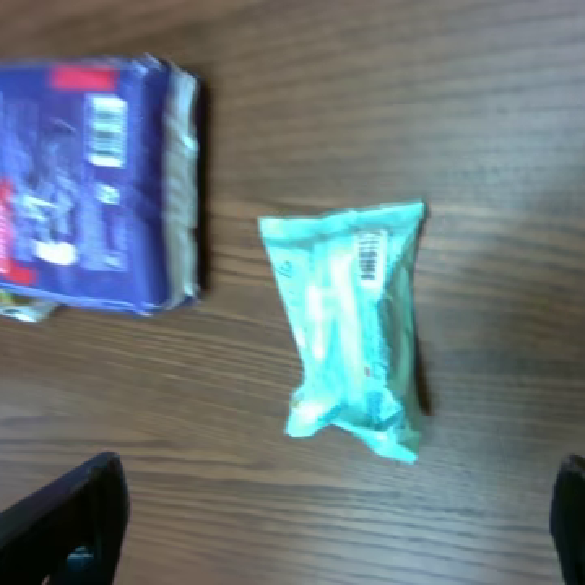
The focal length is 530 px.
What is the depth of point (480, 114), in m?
0.252
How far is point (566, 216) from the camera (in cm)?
24.7
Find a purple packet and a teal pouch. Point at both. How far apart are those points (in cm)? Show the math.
Purple packet: at (86, 129), depth ~ 26.2 cm
Teal pouch: at (343, 254), depth ~ 26.4 cm
Difference across the image ~ 14.3 cm
Depth difference = 26.4 - 26.2 = 0.2 cm
Straight-line distance = sqrt(difference across the image**2 + depth difference**2) = sqrt(14.3**2 + 0.2**2) = 14.3 cm
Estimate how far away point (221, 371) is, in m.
0.330
